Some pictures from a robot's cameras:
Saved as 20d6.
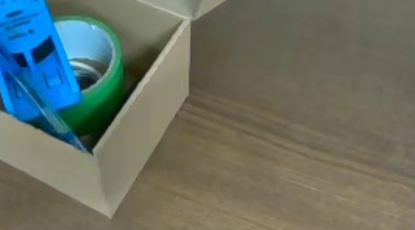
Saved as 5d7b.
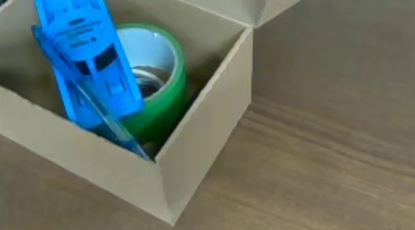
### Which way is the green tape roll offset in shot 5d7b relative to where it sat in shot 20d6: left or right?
Right

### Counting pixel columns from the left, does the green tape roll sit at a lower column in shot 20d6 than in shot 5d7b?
Yes

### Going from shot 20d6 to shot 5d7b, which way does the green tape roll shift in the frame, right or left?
Right

